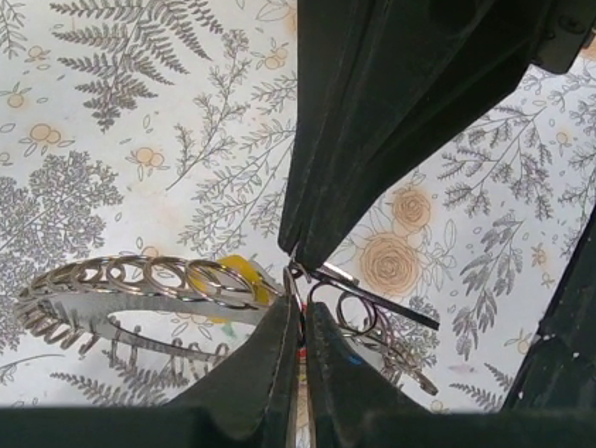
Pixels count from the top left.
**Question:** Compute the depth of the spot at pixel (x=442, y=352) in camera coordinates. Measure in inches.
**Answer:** Around 13.5 in.

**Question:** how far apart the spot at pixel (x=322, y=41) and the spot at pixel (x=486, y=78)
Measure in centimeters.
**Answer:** About 5.5 cm apart.

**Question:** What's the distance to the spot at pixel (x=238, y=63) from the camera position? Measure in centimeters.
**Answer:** Approximately 36.6 cm.

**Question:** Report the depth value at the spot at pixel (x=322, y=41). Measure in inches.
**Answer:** Its depth is about 4.6 in.

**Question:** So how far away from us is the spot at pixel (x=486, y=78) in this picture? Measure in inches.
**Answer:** Around 5.8 in.

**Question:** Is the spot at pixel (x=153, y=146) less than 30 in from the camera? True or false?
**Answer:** true

